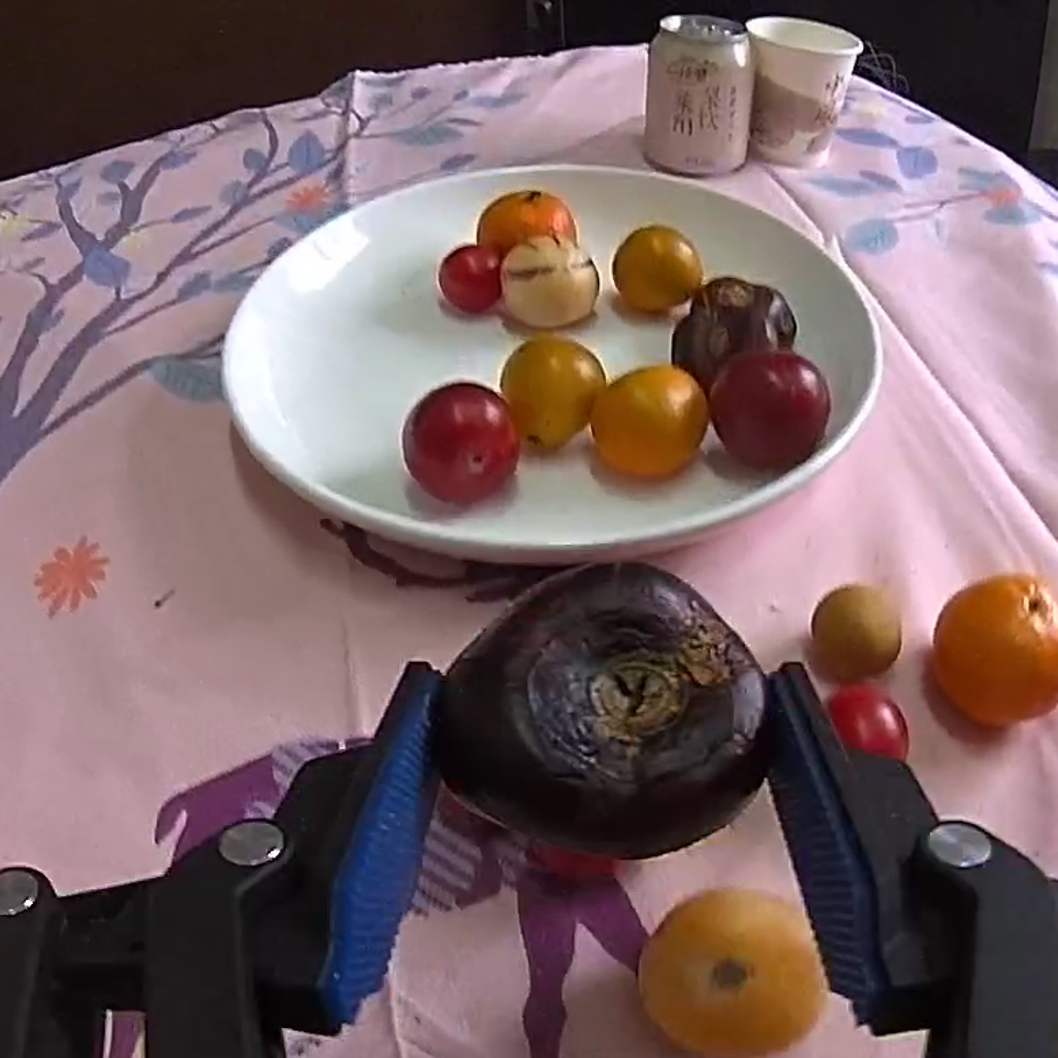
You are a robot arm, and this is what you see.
Query: If I push the white plate at (345,334) from its left side, will it move away from the centre or toward the centre of the photo? Return JSON.
Result: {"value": "toward the centre"}
Query: With left and right reversed by mistake, which of the paper cup or the dark wrinkled fruit at (602,715) would be picked as 'the one on the right'? Return JSON.
Result: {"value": "the dark wrinkled fruit"}
Query: If a zoomed-in crop is centered on the dark wrinkled fruit at (602,715) and I want it on the paper cup instead, which way do I slide the crop, left or right? Return JSON.
Result: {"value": "right"}
